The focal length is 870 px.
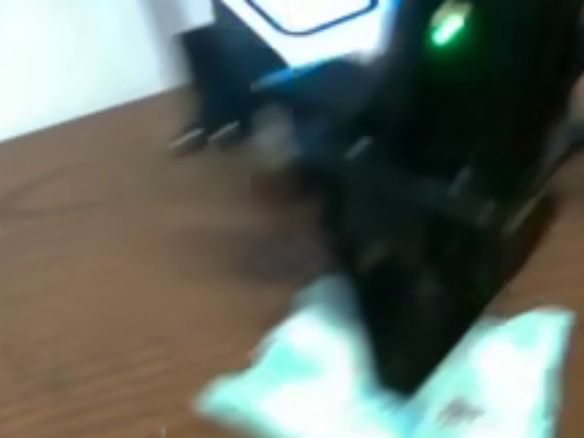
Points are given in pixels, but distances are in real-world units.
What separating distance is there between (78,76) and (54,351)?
0.263 meters

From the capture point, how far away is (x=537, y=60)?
0.247 metres

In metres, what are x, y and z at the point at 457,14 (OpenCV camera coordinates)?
(0.044, -0.054, 0.240)

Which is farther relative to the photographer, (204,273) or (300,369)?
(204,273)

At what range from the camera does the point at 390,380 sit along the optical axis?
0.308 m

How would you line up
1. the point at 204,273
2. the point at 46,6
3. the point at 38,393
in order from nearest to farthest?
the point at 38,393 < the point at 204,273 < the point at 46,6

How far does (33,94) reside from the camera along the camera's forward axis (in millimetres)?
584

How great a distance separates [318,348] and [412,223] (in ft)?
0.325

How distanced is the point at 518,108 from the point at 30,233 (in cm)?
30.8

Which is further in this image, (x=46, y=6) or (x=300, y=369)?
(x=46, y=6)

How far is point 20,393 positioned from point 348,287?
154 millimetres

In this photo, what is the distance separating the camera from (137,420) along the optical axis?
34.0cm

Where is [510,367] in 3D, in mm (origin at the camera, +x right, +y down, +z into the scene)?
(82, 56, 325)

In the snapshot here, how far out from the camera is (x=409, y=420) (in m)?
0.309

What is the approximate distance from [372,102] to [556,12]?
5.7 cm

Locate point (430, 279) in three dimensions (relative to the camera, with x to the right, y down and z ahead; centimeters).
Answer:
(3.9, 1.8, 25.0)

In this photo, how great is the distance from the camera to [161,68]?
2.010 ft

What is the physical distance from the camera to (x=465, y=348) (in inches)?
12.85

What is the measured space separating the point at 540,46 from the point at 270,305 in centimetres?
18.9

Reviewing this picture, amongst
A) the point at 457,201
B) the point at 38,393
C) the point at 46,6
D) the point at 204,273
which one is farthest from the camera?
the point at 46,6

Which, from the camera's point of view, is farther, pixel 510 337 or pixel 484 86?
pixel 510 337

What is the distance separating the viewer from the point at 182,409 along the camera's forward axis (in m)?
0.343

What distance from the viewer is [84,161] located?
1.781 ft
